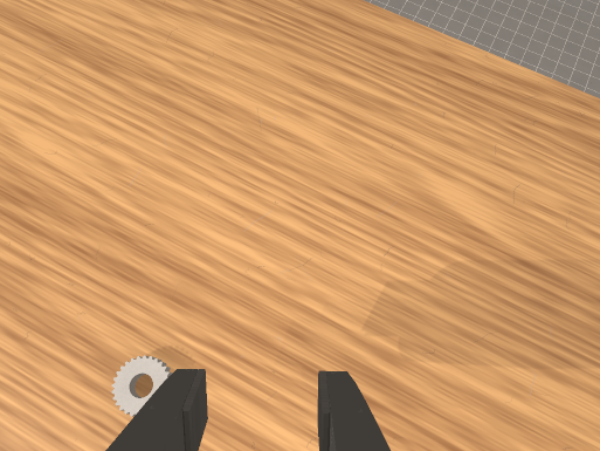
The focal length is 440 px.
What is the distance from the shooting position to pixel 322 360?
0.626ft

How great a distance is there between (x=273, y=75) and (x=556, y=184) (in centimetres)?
16.1

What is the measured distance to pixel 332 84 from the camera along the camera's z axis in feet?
0.808

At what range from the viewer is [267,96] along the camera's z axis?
0.791 ft

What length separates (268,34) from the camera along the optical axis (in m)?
0.257

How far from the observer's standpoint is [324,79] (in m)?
0.247

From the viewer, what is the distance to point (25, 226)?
0.206m

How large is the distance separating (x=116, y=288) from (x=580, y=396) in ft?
0.692

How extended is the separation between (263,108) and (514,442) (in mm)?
196

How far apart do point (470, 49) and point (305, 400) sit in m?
0.215

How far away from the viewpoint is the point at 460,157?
23.3 cm

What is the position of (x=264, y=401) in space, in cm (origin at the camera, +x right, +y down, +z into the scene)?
(-1.5, 7.4, 18.3)

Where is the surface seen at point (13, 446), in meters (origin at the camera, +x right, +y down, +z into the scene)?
(-0.116, 0.089, 0.172)

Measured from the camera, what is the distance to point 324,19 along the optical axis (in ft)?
0.865
